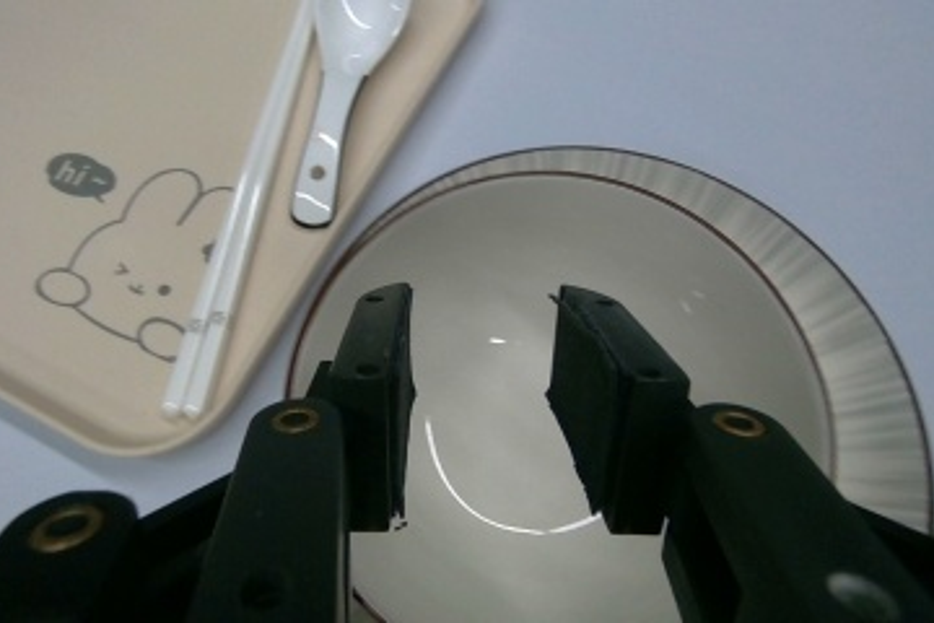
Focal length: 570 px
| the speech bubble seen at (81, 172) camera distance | 230 millimeters |
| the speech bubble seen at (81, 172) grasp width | 18 millimeters |
